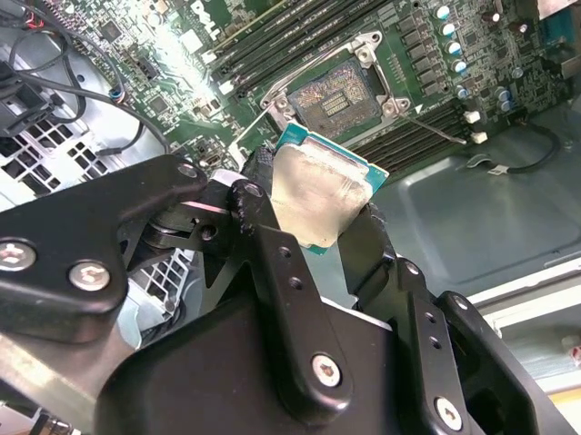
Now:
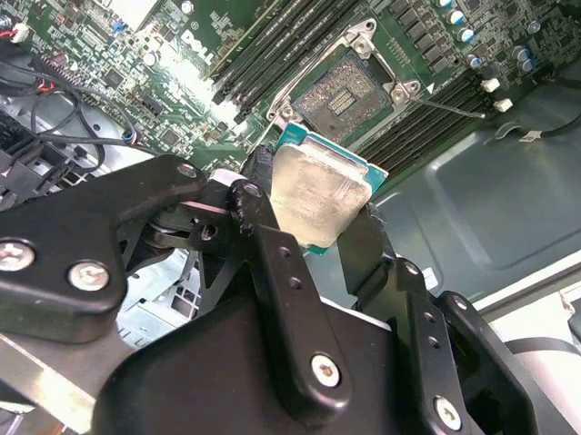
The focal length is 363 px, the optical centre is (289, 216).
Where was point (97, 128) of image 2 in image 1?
[81, 79]
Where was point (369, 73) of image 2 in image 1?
[366, 82]
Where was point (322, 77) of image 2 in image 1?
[321, 77]
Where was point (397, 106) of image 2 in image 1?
[386, 119]
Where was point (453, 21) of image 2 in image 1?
[450, 51]
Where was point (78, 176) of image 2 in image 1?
[51, 125]
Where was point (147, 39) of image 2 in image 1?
[155, 0]
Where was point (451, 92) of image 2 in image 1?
[436, 116]
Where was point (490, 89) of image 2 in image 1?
[471, 120]
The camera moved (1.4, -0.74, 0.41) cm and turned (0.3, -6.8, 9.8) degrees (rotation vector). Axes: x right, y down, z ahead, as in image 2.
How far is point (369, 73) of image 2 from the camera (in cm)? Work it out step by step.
Same point in image 1: (366, 82)
Lens distortion: small
Corrected for the turn = (366, 82) rotated by (-0.3, 6.8, -9.8) degrees = (387, 65)
Parallax in x = 387 - 369 = 18 px
Pixels from centre = 387 - 289 = 98 px
Depth = (focal length * move right - pixels from centre * move ahead) / parallax = (363 * 1.4 - 98 * 0.41) / 18 = (508.2 - 40.18) / 18 = 468.02 / 18 = 26.0 cm
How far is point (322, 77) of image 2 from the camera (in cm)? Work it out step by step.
Same point in image 1: (321, 77)
Lens distortion: small
Corrected for the turn = (321, 77) rotated by (-0.3, 6.8, -9.8) degrees = (340, 70)
Parallax in x = 340 - 322 = 18 px
Pixels from centre = 340 - 289 = 51 px
Depth = (focal length * move right - pixels from centre * move ahead) / parallax = (363 * 1.4 - 51 * 0.41) / 18 = (508.2 - 20.91) / 18 = 487.29 / 18 = 27.1 cm
